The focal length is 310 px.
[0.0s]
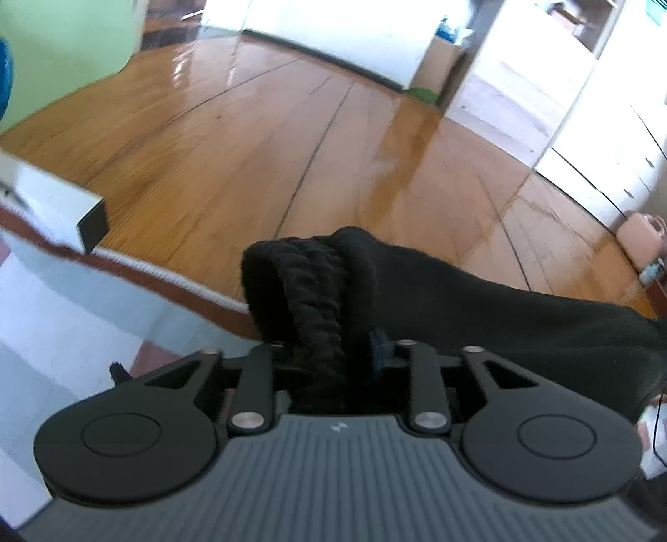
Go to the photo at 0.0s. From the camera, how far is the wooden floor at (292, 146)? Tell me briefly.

40.1 cm from the camera.

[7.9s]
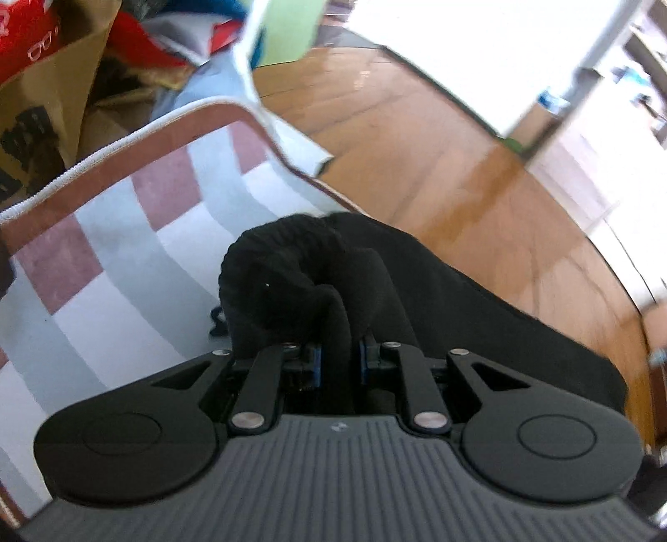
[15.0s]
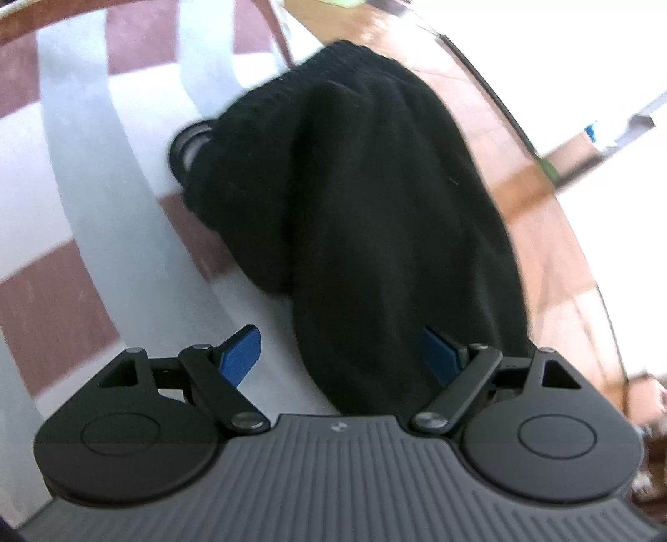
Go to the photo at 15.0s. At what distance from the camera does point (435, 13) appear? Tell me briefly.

It's about 109.2 cm away.

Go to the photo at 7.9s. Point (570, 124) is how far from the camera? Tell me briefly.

Around 92.2 cm.

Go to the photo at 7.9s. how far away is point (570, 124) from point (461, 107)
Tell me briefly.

I'd say 52.2 cm.

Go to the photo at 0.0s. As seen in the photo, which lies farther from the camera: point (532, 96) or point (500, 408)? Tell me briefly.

It's point (532, 96).

